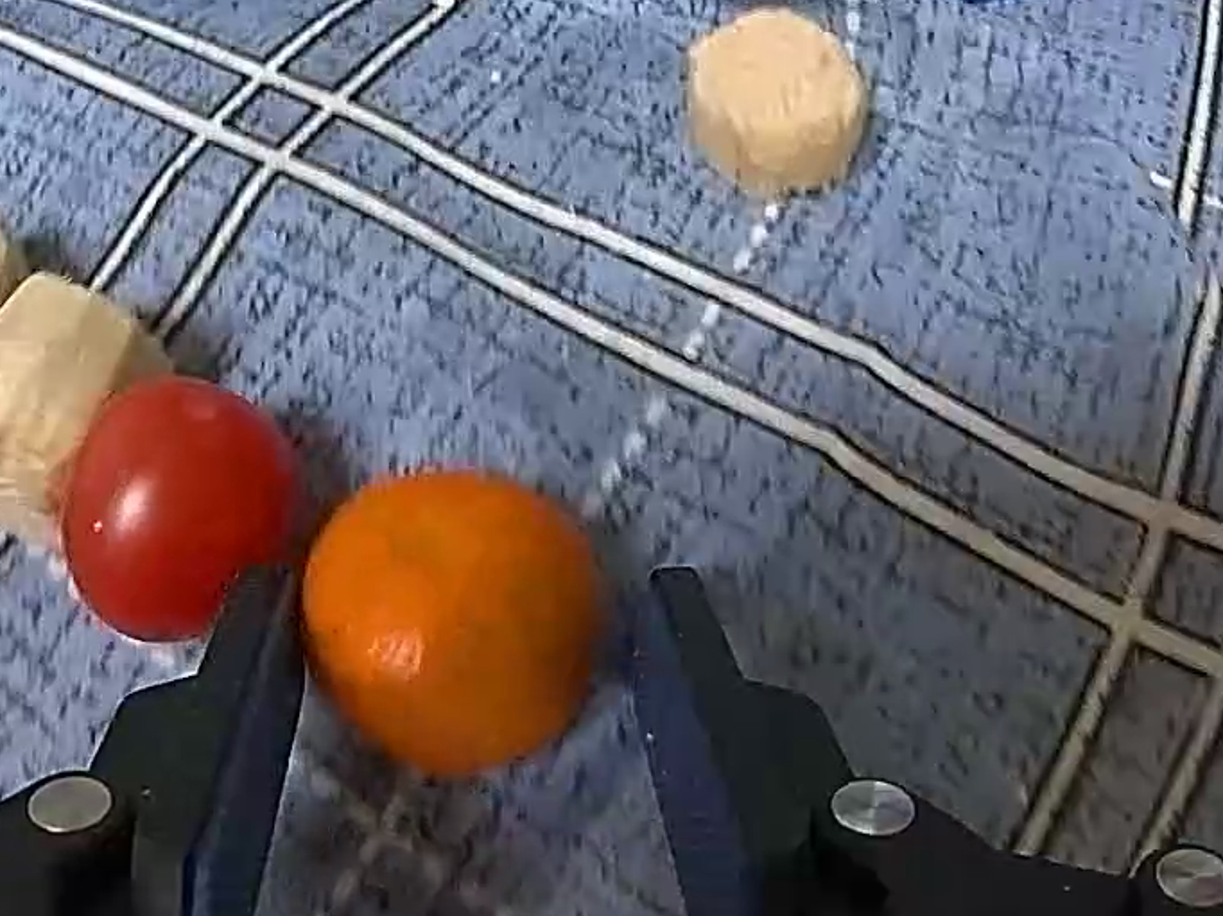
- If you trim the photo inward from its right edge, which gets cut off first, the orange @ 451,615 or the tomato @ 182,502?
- the orange
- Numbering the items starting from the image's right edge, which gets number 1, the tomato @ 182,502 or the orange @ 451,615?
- the orange
